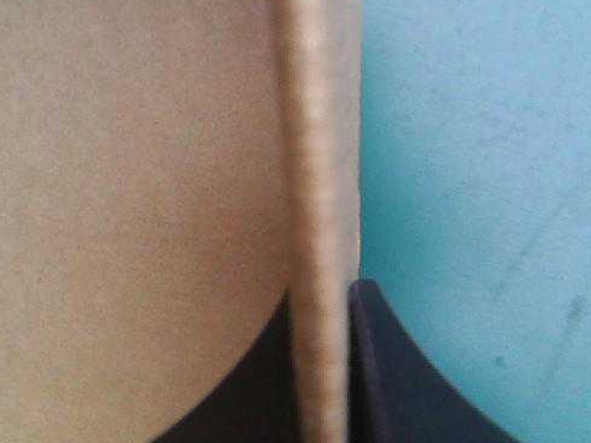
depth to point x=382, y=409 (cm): 7.7
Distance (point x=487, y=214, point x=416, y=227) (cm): 3.0
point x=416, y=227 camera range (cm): 25.3
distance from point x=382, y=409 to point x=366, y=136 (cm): 18.5
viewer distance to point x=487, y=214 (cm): 24.8
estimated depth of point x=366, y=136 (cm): 25.1
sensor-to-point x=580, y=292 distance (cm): 24.7
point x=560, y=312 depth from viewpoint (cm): 24.9
